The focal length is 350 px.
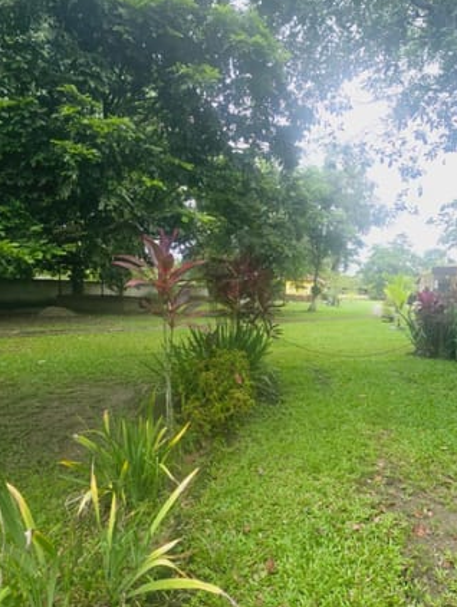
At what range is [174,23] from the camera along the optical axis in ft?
8.27

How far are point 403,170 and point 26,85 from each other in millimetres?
5978

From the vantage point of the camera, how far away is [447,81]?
4.63 m

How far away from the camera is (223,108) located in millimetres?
3038

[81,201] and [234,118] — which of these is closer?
[81,201]

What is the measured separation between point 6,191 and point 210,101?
5.12 ft

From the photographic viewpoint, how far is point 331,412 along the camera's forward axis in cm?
363

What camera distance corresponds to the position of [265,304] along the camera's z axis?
4.40 meters

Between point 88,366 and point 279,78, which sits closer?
point 279,78

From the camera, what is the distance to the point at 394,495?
2136mm

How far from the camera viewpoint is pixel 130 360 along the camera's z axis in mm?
6034

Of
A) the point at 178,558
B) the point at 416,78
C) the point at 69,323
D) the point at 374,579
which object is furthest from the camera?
the point at 69,323

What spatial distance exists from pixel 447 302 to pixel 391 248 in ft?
118

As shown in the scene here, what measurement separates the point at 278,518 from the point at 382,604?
75 cm

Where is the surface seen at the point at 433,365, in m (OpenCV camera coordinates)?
(3.73, 1.13, 5.87)

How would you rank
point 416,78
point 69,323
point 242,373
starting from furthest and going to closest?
1. point 69,323
2. point 416,78
3. point 242,373

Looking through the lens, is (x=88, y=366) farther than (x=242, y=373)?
Yes

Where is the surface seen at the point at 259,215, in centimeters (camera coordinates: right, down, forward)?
(37, -93, 395)

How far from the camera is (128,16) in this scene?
7.83 feet

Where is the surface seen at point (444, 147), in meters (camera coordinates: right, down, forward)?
(3.55, -2.52, 5.59)

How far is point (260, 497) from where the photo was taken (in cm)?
221

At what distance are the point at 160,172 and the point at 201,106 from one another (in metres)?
0.61

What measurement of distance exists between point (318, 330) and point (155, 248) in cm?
961
